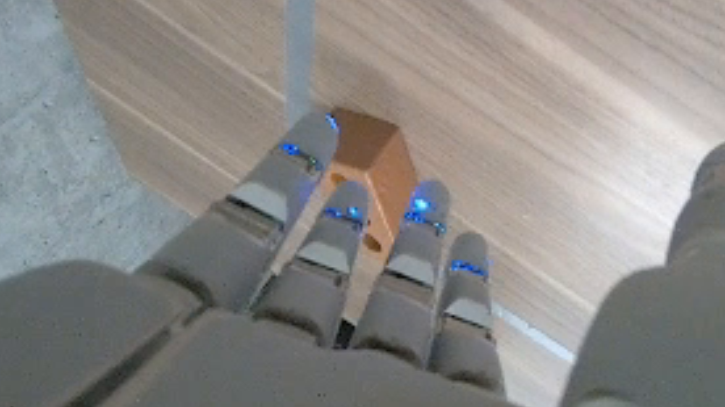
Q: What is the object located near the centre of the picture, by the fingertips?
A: It is an angular, orange-brown block with holes in it.
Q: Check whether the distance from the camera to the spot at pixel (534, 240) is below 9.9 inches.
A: No
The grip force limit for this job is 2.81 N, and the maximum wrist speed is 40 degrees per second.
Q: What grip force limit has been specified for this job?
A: 2.81 N
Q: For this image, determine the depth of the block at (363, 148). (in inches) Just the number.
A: 15.4
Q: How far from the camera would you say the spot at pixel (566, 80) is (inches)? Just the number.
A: 11.2
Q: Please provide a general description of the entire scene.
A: A grey robotic hand with blue lights on its fingers reaches over a surface with a wood-grain pattern. An angular, orange-brown block with holes in it lies by the fingertips. A mottled grey surface is visible on the left.
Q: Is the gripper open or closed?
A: The gripper appears to be open, with its fingers extended.
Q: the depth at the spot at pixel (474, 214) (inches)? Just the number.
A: 17.1
